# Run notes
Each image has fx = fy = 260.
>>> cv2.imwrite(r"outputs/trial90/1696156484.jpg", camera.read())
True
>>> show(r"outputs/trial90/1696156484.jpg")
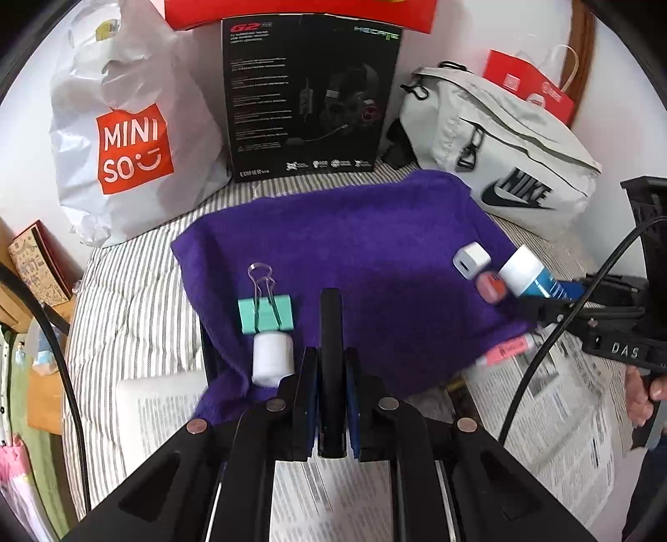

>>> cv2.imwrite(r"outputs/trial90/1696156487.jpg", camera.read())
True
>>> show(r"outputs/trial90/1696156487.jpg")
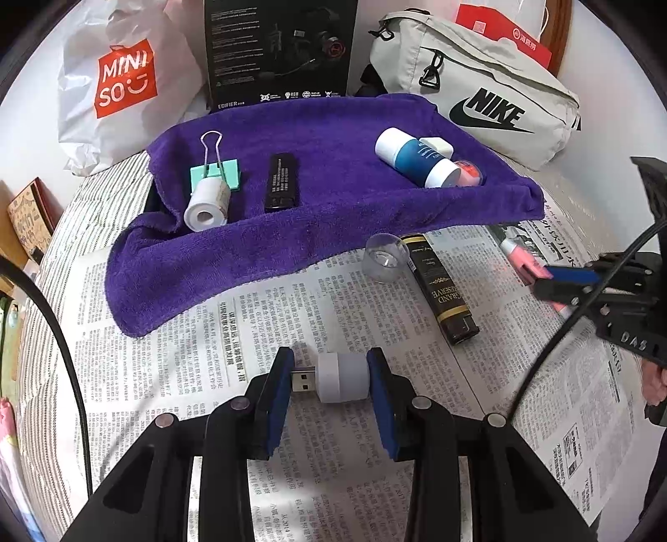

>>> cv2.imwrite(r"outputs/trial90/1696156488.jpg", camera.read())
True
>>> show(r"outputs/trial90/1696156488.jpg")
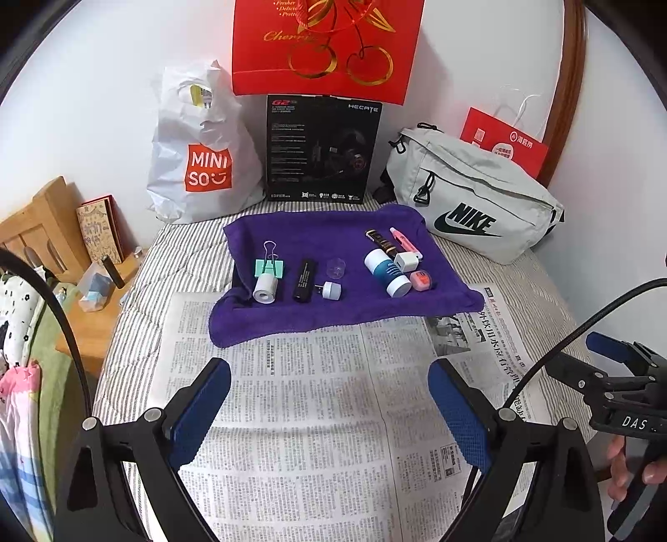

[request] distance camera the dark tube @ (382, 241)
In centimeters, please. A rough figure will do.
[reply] 44 cm.
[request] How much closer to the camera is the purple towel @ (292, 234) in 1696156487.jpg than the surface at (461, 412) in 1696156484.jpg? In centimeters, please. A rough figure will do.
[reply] 3 cm.
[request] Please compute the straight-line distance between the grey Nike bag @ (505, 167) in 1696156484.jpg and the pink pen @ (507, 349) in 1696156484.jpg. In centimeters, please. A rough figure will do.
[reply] 25 cm.
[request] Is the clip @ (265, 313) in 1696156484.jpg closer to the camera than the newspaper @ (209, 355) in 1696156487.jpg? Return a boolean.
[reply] False
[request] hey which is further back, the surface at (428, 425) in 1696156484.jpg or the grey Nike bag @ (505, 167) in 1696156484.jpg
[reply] The grey Nike bag @ (505, 167) in 1696156484.jpg.
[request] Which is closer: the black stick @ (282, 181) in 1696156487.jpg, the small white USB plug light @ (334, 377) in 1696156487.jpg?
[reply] The small white USB plug light.
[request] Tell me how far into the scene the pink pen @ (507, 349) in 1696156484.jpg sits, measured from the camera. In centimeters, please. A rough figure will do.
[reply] 19 cm.
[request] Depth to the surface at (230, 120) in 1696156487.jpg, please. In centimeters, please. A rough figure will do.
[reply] 22 cm.
